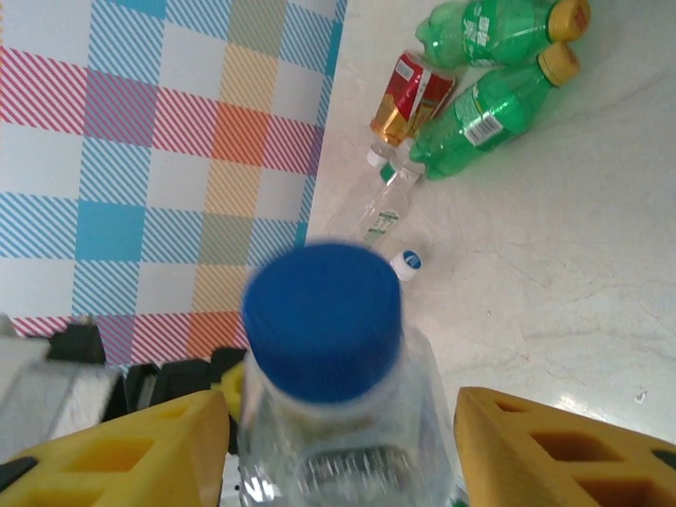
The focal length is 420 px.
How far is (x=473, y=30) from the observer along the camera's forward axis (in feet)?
1.197

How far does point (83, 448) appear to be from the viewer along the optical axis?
0.066 m

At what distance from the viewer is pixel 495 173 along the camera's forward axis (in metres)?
0.407

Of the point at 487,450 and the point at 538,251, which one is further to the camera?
the point at 538,251

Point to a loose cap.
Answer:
(407,261)

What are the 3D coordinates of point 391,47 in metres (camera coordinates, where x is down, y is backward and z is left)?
(-0.276, -0.548, -0.077)

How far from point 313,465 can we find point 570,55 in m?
0.357

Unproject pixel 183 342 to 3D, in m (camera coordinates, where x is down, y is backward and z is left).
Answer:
(0.150, -0.705, 0.255)

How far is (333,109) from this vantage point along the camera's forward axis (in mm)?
659

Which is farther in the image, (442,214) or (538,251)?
(442,214)

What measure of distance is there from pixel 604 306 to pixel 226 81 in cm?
57.6

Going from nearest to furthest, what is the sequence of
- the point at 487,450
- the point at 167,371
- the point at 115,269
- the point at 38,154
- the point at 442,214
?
1. the point at 487,450
2. the point at 167,371
3. the point at 442,214
4. the point at 38,154
5. the point at 115,269

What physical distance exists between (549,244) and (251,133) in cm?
48.8

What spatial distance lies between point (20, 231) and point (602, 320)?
0.667 metres

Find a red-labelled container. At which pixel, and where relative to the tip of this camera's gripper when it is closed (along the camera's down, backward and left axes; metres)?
(412, 95), offset (-0.203, -0.344, -0.082)

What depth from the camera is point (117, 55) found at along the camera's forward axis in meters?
0.550

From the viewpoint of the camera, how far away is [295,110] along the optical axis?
70.5cm

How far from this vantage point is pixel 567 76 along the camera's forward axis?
321 mm

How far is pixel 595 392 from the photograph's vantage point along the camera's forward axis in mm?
323
